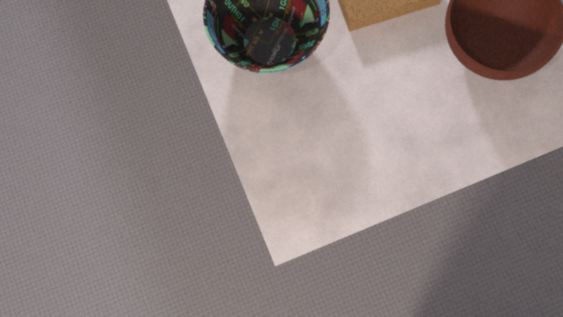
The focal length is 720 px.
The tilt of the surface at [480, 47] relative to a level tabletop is 0°.
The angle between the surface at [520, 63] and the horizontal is 42°.
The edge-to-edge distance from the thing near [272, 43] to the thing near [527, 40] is 123 mm.
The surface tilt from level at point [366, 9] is 0°.
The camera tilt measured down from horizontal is 75°.
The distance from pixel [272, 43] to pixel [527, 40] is 282 mm.
